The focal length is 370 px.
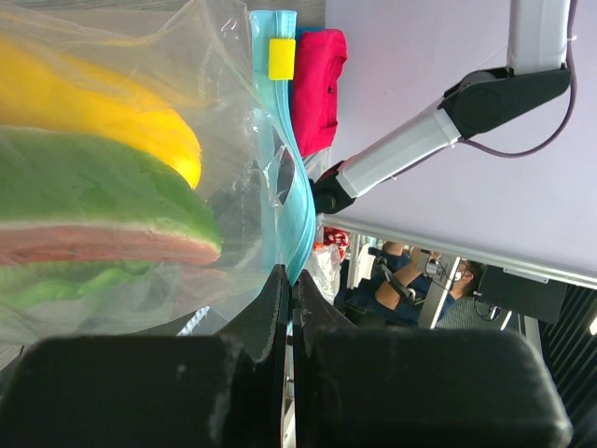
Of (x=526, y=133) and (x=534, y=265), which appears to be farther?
(x=534, y=265)

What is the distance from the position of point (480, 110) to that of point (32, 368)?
510 mm

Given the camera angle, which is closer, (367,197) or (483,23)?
(483,23)

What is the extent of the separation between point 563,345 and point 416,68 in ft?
10.415

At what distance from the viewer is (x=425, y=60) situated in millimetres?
742

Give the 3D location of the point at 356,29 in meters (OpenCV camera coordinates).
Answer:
(0.120, -0.410, 0.759)

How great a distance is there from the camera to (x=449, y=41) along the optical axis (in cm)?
70.6

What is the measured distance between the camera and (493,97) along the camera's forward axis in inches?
17.19

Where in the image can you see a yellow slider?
[282,59]

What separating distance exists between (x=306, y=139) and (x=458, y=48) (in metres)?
0.347

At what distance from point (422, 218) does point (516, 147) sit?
0.893ft

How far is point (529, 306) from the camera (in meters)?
1.074

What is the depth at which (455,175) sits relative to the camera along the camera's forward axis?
84.9cm

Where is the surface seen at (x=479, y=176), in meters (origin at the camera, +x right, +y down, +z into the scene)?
(0.410, -0.112, 0.827)

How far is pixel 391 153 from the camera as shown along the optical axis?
0.537 metres

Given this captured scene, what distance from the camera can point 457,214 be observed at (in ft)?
2.946

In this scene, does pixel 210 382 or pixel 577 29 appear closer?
pixel 210 382

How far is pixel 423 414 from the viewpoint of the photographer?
0.029 metres
